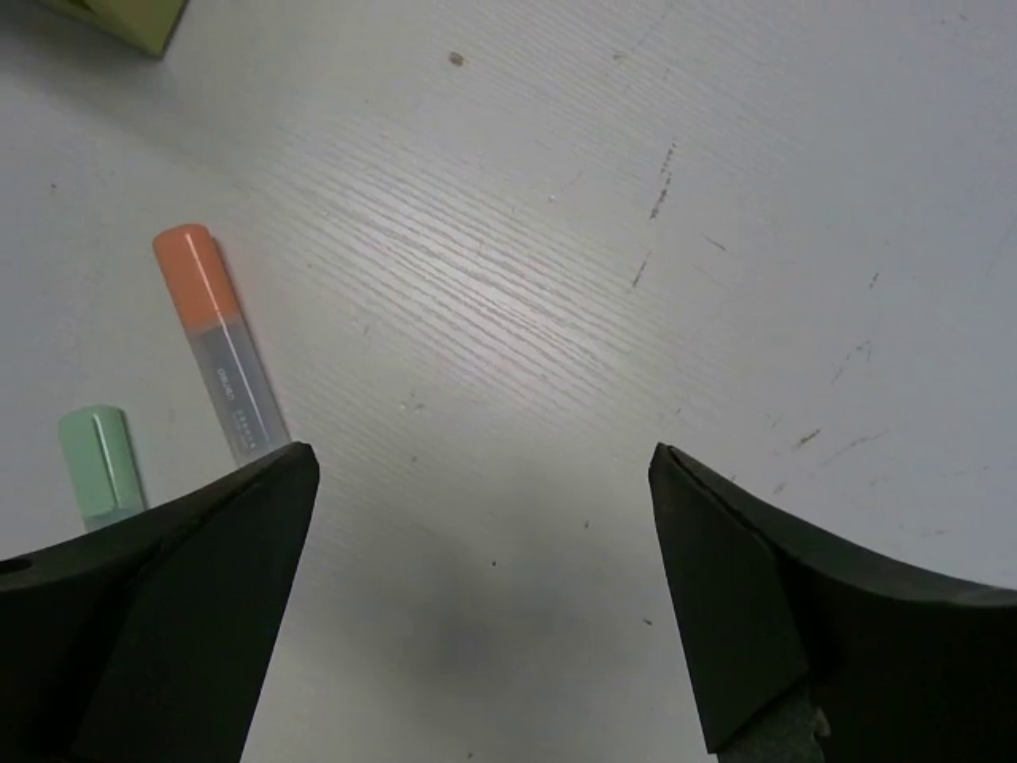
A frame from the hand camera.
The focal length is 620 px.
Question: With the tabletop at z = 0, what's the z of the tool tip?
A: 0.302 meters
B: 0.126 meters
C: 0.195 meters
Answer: B

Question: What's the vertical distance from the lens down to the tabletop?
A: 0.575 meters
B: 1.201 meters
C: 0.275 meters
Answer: C

